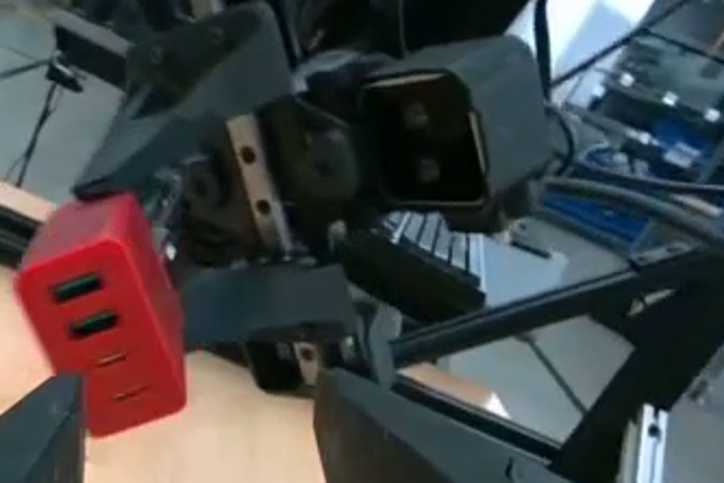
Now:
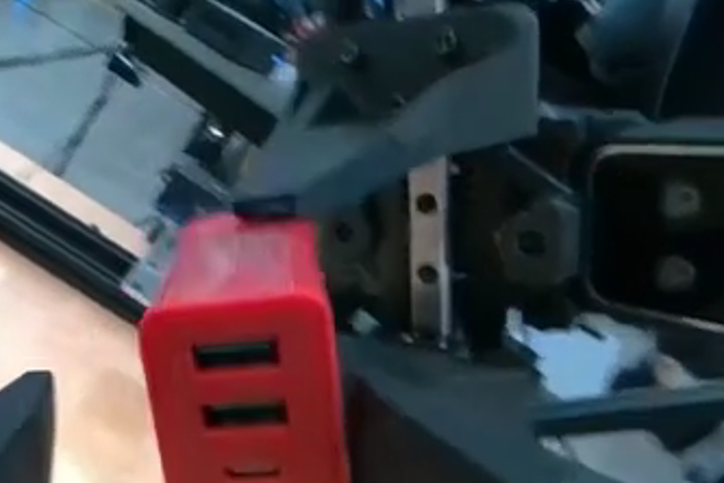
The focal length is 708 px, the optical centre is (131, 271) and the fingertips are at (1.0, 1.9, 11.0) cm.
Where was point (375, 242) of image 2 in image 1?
[225, 191]
